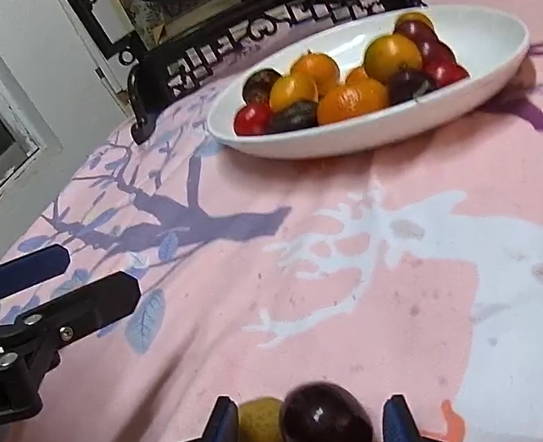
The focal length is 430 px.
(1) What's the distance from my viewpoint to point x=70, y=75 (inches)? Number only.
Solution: 51.3
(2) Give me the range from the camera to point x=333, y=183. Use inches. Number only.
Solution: 9.6
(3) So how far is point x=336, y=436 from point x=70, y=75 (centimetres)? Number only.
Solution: 150.9
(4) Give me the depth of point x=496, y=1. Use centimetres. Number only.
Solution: 41.5
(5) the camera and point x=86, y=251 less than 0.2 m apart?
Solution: no
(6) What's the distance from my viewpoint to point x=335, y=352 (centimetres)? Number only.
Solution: 15.6
